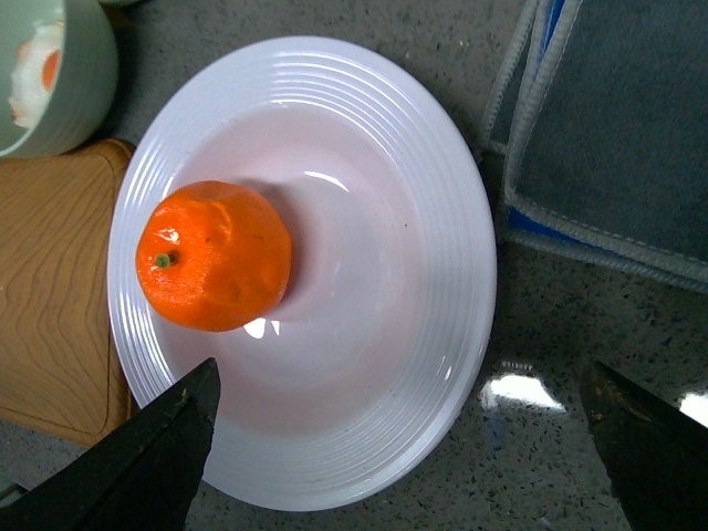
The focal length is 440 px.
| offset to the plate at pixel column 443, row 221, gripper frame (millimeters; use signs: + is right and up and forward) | 26, 1, 82 |
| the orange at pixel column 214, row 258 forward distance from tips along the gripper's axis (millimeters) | 89 |
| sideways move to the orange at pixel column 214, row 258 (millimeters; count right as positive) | -68 |
